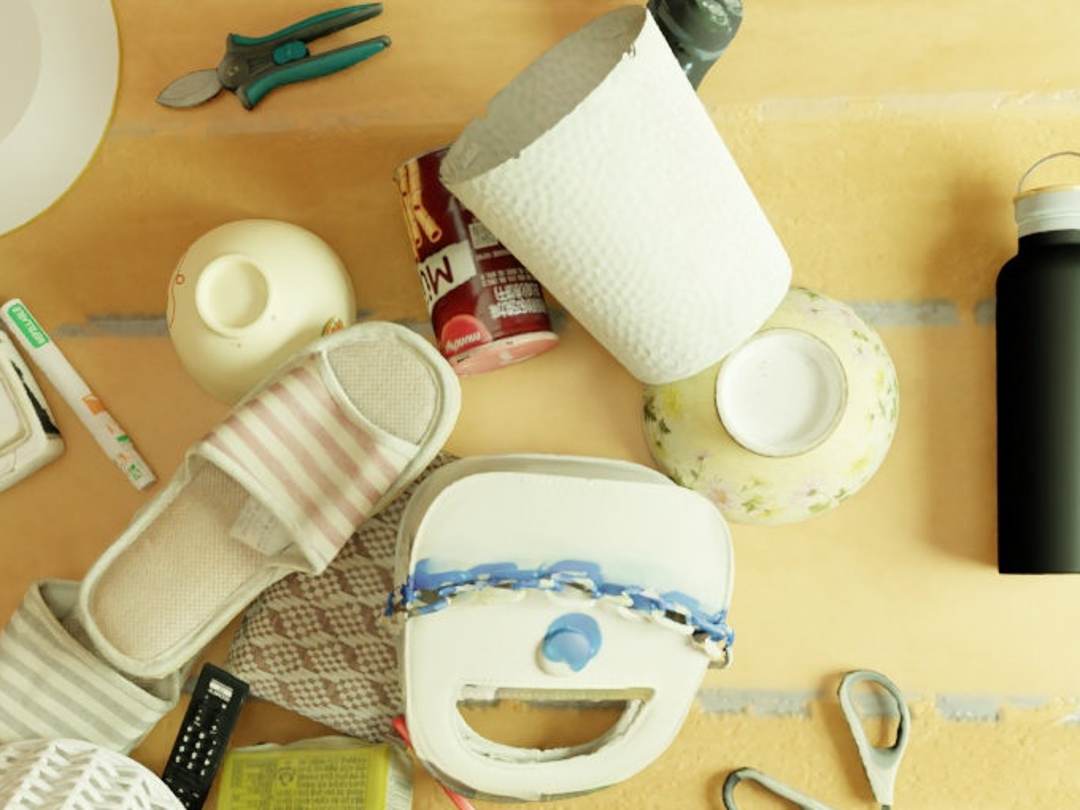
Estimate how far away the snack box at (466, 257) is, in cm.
84.7
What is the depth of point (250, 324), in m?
0.829
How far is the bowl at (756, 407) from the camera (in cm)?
82.6
